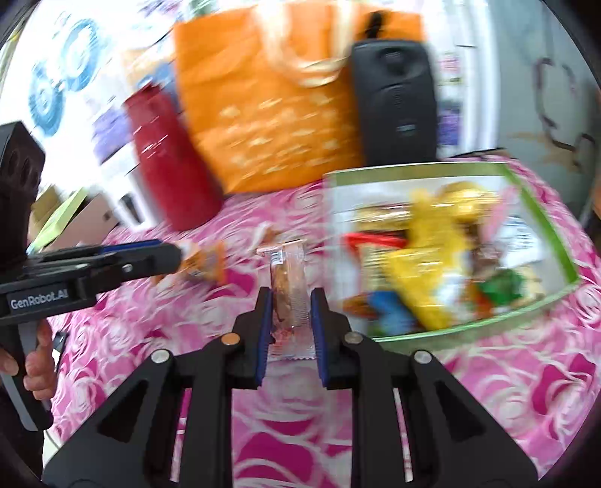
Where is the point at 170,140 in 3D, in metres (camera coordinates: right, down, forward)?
(-0.206, -0.166, 0.337)

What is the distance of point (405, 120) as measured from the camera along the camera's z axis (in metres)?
0.24

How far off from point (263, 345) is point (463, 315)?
0.18 meters

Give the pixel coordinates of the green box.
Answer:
(541, 221)

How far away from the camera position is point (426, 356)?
61mm

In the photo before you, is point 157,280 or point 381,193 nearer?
point 381,193

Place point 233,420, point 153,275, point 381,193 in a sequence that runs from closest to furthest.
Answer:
point 153,275 < point 233,420 < point 381,193

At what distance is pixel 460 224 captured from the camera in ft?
0.60

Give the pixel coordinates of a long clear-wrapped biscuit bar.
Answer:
[289, 285]

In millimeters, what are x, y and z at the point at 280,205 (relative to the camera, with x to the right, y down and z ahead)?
(-16, -51, 377)

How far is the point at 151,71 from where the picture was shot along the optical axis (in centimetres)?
31.8

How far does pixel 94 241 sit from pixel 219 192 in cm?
43.1

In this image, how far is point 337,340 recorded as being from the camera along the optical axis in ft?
0.26

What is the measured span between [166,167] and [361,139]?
1.069 ft

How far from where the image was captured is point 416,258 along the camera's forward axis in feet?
0.47

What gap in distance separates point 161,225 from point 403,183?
0.48 metres

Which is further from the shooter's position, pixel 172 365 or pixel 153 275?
pixel 153 275

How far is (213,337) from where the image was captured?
23.5 cm

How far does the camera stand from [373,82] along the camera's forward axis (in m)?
0.22
